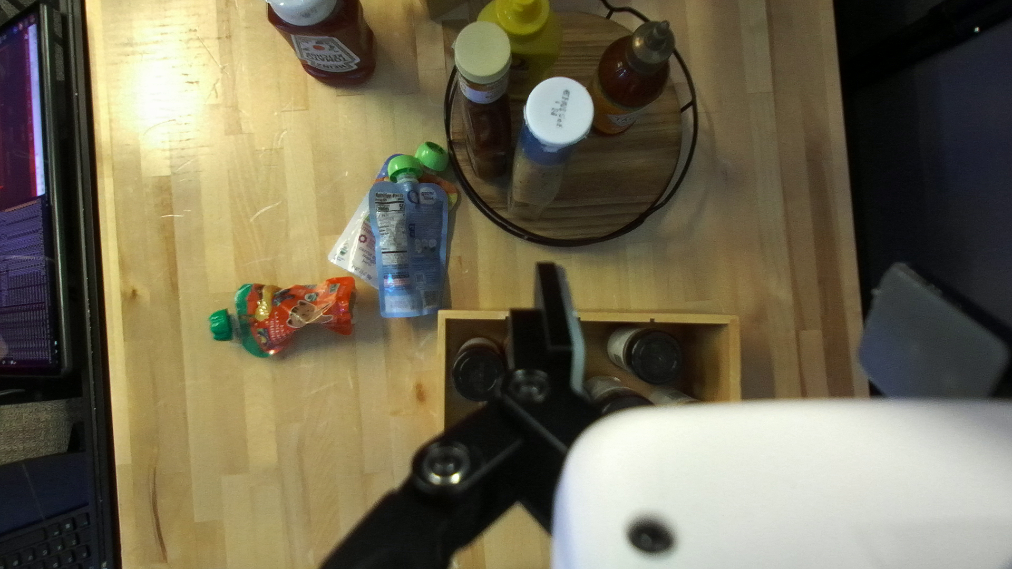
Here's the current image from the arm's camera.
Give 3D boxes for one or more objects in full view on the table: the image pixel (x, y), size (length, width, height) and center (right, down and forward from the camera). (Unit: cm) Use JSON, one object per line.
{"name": "red food pouch", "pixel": [266, 319], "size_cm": [13.4, 6.6, 4.6], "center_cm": [-20.8, 3.2, 52.6]}
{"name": "white food pouch", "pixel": [353, 251], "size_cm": [9.0, 4.4, 3.1], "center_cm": [-14.9, -4.1, 53.7]}

